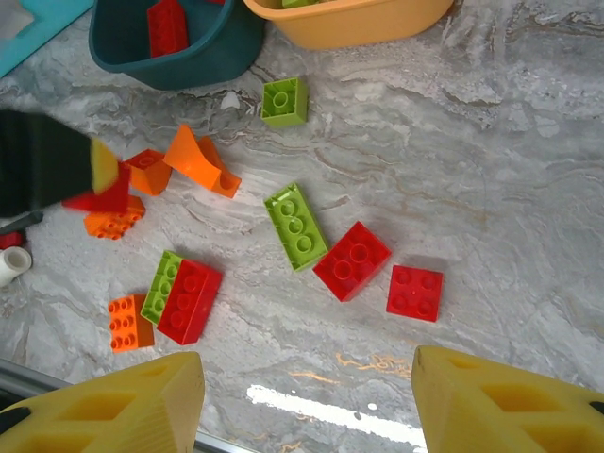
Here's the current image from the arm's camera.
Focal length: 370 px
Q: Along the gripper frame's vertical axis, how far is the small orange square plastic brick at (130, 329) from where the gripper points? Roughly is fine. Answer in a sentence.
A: Move 15 cm down.
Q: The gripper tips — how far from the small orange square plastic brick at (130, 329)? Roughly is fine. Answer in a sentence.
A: I estimate 29 cm.
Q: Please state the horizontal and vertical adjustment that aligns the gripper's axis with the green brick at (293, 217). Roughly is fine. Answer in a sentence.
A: The gripper should go 1 cm left and 4 cm down.
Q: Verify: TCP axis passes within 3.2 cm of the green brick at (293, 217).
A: no
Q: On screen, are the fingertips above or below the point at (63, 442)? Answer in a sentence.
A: The fingertips appear above the point at (63, 442) in the image.
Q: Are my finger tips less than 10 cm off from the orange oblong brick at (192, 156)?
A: no
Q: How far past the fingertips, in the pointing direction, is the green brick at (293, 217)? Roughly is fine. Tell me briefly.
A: About 19 cm along the axis.
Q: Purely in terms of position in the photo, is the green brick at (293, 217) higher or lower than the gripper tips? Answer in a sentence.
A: In the photo, the green brick at (293, 217) appears higher than the gripper tips.
